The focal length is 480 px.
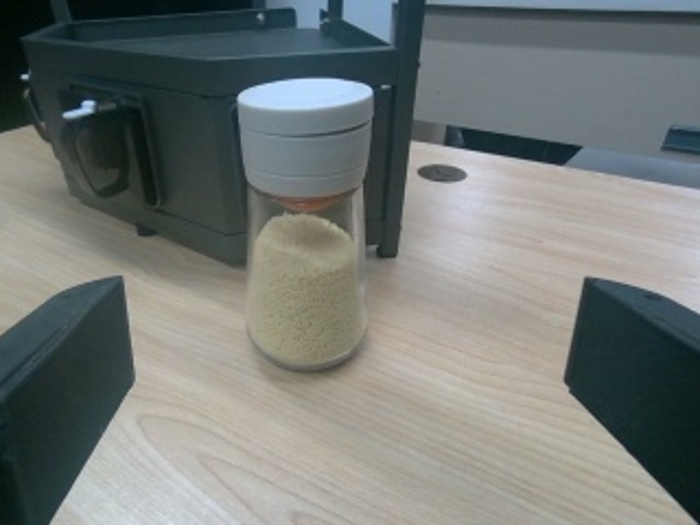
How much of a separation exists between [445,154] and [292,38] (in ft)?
0.766

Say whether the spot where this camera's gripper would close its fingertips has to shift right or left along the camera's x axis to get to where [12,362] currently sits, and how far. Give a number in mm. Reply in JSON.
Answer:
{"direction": "left", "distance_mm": 42}

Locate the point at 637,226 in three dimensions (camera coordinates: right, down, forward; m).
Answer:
(0.251, -0.032, 0.441)

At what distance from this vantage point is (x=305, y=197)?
0.214 metres

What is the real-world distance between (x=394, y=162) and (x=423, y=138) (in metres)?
1.597

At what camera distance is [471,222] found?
1.434ft

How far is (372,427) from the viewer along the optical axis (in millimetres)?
238

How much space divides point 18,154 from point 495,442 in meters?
0.633

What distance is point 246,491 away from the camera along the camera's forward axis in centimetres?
20.4

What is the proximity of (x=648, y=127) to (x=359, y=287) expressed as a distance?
1.500 metres

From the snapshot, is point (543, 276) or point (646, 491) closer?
point (646, 491)

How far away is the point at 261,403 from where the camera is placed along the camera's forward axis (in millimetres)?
247

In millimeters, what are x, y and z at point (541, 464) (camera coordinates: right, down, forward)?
(87, 93, 226)

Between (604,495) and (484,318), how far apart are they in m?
0.123

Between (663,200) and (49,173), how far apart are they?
65.2cm

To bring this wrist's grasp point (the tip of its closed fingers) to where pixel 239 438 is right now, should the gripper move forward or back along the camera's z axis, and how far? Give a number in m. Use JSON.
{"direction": "forward", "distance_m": 0.114}

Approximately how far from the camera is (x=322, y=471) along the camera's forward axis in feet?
0.706

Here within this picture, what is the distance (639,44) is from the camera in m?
1.340

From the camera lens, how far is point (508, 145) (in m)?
1.801

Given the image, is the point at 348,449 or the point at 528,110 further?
the point at 528,110

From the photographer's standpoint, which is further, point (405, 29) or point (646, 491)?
point (405, 29)

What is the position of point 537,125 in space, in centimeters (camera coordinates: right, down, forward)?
(57.9, -42.7, 154.3)

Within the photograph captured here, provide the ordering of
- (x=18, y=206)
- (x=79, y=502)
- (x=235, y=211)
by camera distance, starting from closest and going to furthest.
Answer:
(x=79, y=502), (x=235, y=211), (x=18, y=206)

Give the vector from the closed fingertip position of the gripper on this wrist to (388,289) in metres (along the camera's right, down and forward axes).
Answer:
(0.028, 0.011, 0.228)

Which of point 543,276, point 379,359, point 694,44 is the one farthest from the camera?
point 694,44

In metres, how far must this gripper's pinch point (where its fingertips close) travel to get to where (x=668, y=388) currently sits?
0.063

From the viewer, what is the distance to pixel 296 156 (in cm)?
20.0
